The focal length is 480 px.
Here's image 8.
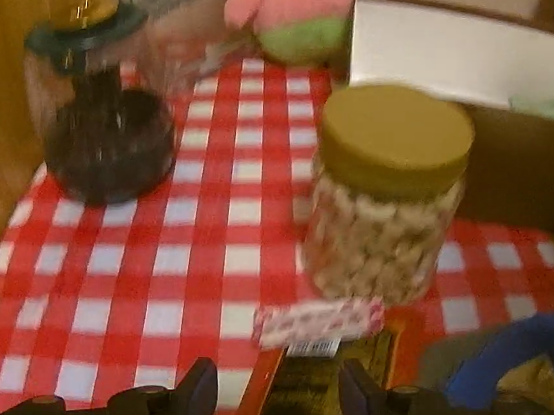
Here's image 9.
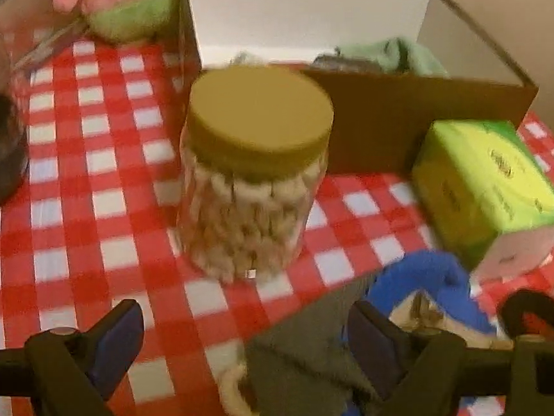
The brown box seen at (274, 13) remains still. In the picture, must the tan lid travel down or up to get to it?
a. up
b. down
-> a.
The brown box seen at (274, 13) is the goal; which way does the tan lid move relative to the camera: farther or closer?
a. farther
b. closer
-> a.
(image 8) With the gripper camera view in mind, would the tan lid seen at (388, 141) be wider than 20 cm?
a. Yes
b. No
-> b.
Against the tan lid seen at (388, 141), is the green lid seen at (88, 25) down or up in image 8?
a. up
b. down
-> a.
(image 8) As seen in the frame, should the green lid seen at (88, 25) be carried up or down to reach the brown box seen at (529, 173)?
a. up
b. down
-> b.
